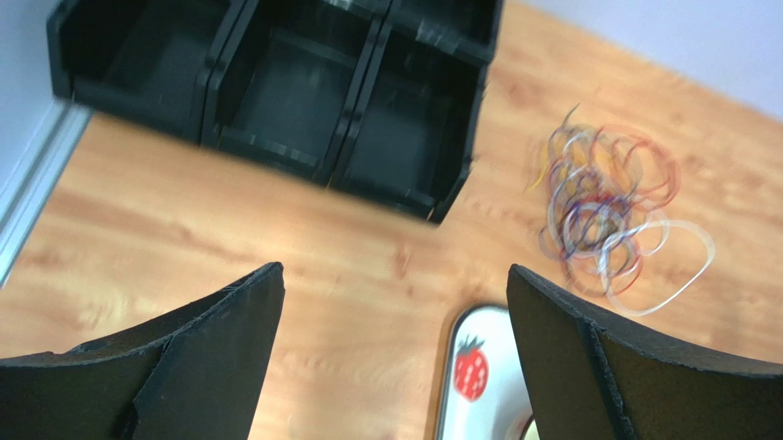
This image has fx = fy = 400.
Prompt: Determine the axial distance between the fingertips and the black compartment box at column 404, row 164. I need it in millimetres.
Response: 257 mm along the approach axis.

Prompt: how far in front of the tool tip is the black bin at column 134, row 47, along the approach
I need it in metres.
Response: Roughly 0.301 m.

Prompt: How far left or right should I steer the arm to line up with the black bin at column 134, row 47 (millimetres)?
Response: Roughly 262 mm left.

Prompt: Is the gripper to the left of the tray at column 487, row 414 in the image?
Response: Yes.

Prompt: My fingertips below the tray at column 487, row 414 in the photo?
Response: No.

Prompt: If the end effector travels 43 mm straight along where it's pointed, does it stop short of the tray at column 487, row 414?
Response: No.

